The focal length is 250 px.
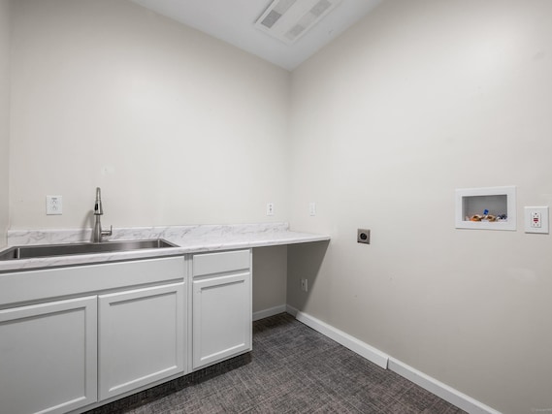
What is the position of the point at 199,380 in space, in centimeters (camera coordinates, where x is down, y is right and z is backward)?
(108, -48, -153)

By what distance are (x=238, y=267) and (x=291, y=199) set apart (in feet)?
3.74

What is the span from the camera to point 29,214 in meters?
1.48

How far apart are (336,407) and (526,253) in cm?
122

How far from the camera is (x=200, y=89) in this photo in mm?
2084

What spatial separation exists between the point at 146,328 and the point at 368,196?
1653 mm

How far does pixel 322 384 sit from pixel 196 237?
136 cm

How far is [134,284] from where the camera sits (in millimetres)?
1284

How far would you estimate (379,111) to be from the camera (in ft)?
5.85

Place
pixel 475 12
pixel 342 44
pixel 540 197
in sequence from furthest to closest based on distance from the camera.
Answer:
pixel 342 44 > pixel 475 12 > pixel 540 197

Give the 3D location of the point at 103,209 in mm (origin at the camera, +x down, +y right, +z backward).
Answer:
(20, -1177, -1666)

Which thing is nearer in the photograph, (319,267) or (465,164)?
(465,164)

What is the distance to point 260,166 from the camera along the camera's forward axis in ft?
7.98

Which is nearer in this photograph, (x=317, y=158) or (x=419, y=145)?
(x=419, y=145)

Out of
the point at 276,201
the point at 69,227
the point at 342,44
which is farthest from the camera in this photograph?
the point at 276,201

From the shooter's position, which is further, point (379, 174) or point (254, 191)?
point (254, 191)

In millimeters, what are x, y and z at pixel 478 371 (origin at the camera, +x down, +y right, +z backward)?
(863, 1060, -1317)

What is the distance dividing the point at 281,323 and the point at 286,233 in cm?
85

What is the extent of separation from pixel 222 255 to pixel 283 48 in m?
1.93

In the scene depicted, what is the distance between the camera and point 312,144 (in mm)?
2325

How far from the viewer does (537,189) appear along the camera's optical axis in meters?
1.14

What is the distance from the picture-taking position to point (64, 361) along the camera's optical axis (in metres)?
1.14

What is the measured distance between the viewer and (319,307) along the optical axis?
2.22 metres
